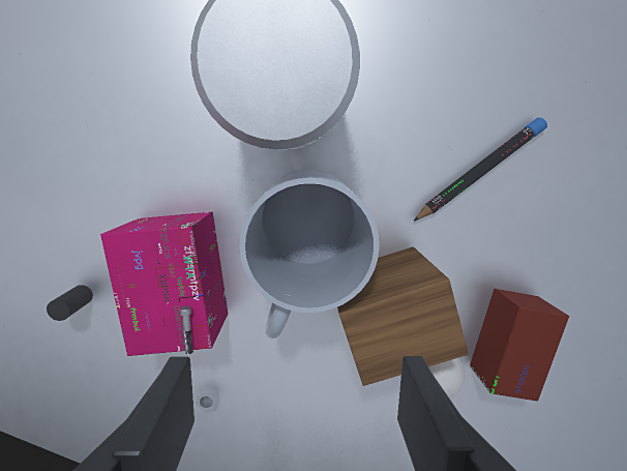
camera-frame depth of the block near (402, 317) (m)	0.22
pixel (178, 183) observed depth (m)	0.28
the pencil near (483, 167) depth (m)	0.27
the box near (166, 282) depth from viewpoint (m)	0.24
